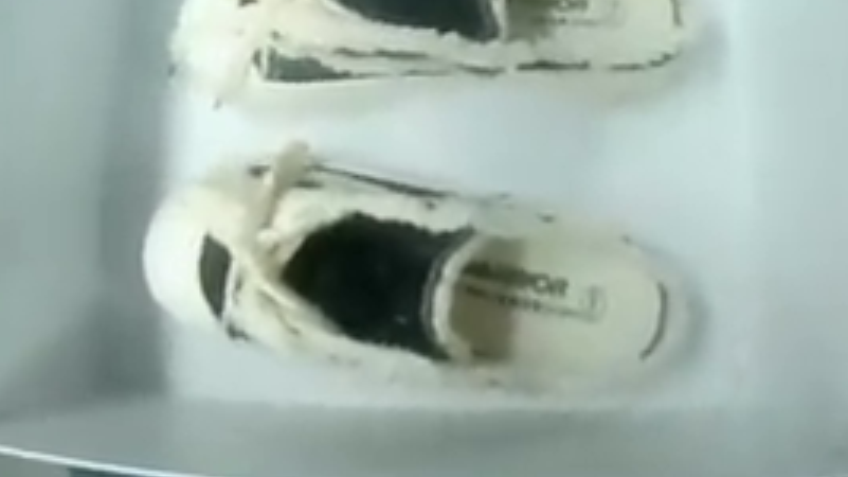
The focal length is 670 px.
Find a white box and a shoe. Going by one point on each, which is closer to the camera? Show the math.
White box: at (751, 173), depth ≈ 34.3 cm
Shoe: at (350, 268), depth ≈ 27.6 cm
Comparison: 27.6 < 34.3
Closer to the camera: shoe
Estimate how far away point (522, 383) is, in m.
0.287
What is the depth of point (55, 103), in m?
0.288
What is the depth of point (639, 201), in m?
0.343
